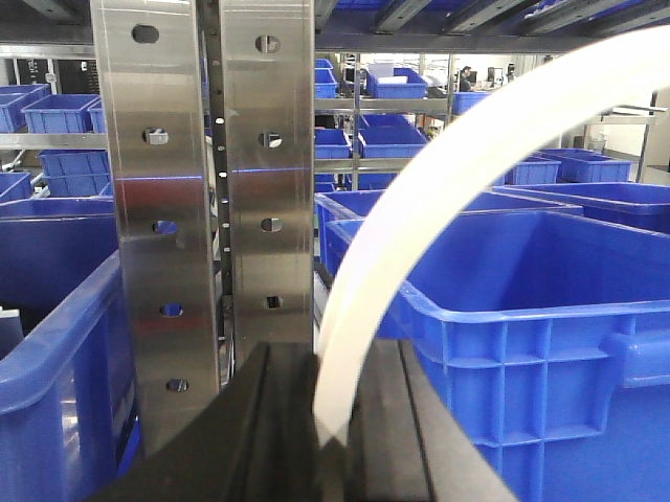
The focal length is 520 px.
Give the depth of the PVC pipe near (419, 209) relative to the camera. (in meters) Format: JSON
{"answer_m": 0.091}

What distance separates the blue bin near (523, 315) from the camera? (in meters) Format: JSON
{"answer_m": 0.287}

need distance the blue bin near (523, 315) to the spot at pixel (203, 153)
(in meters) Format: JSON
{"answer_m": 0.193}

